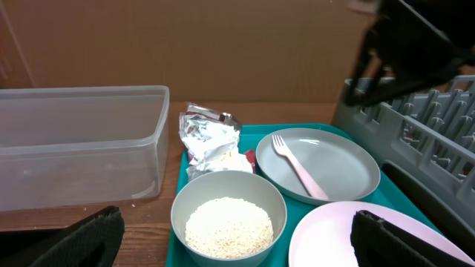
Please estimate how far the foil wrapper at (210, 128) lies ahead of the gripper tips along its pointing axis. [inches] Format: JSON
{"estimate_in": 11.1}
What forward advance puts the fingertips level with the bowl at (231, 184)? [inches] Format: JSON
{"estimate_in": 6.8}
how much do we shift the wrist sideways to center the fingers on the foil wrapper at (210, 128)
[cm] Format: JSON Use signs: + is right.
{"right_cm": -4.6}
